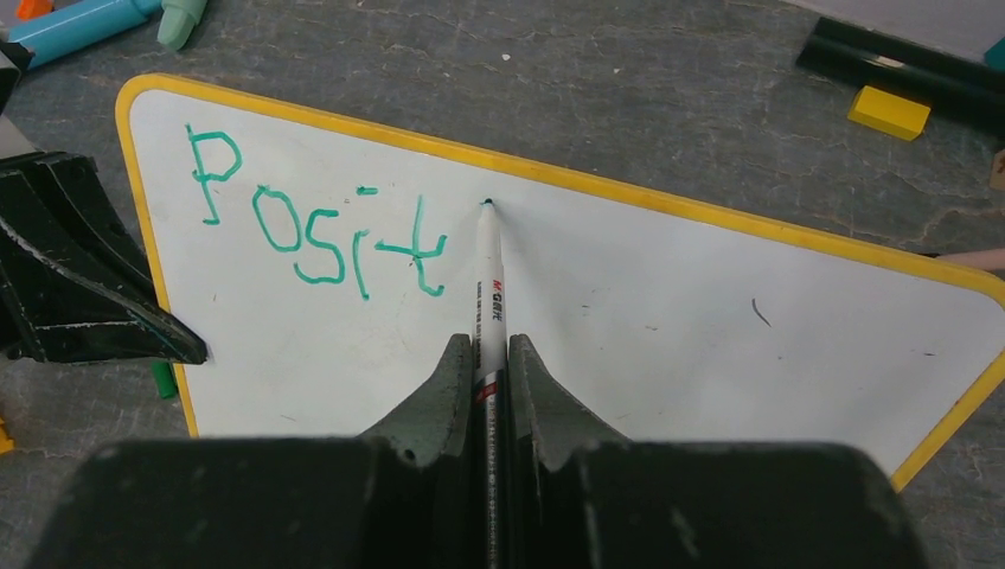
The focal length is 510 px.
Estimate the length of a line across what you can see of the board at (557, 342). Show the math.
Physical span: about 35.1 cm
Edges: (146, 246), (950, 435)
Apparent span = sqrt((950 - 146)^2 + (435 - 246)^2) = 826 px
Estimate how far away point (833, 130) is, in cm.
40.6
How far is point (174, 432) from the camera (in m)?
0.394
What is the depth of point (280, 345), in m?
0.255
